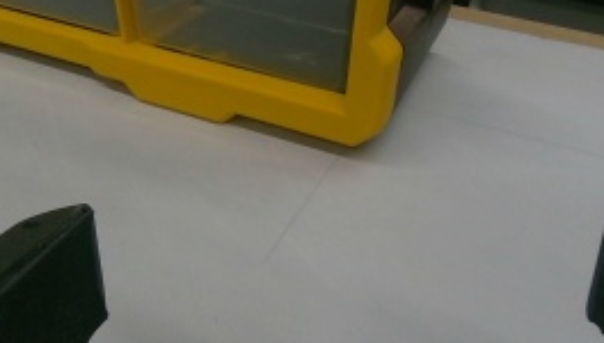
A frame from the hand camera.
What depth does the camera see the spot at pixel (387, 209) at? 7.9 inches
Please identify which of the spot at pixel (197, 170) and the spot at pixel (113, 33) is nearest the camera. the spot at pixel (197, 170)
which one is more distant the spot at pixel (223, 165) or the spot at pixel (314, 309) the spot at pixel (223, 165)
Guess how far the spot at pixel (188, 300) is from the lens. 6.2 inches
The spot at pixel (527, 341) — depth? 6.0 inches
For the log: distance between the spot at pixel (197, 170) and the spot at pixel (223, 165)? 0.4 inches
